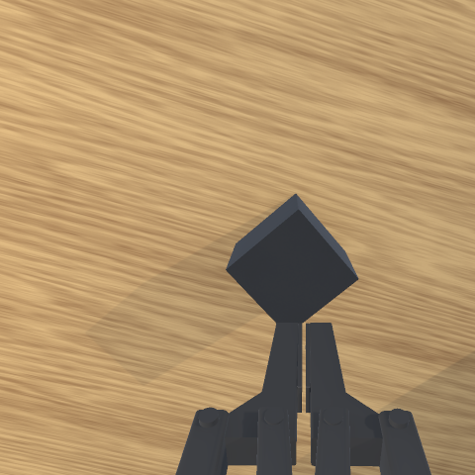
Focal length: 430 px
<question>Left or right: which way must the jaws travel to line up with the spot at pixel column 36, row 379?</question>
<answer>left</answer>
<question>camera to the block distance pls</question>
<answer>189 mm</answer>
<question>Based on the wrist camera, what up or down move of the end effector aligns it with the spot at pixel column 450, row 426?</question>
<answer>down 132 mm</answer>
